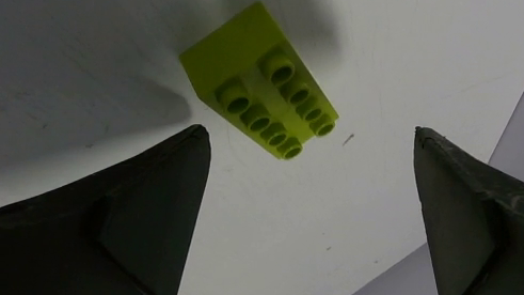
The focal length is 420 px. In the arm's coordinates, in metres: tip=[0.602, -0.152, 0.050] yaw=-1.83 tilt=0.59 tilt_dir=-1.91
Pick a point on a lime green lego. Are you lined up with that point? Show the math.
Lime green lego: pixel (245, 71)
Spot straight below the gripper: (297, 118)
Offset right in the picture: about -0.014 m
Offset up in the picture: about 0.032 m
Picture right, in the arm's axes = (cos(yaw), sin(yaw)) = (cos(-1.83), sin(-1.83)) = (-0.256, -0.967)
Picture up, in the arm's axes = (-sin(yaw), cos(yaw)) = (0.967, -0.256)
Move = offset right * picture right + offset up * picture up = -0.014 * (-0.256, -0.967) + 0.032 * (0.967, -0.256) = (0.035, 0.005) m
New position = tip + move = (0.602, -0.152) + (0.035, 0.005) = (0.637, -0.147) m
Length of the move = sqrt(0.035^2 + 0.005^2) = 0.035 m
Lined up (within 0.02 m)? 0.035 >= 0.02, so no
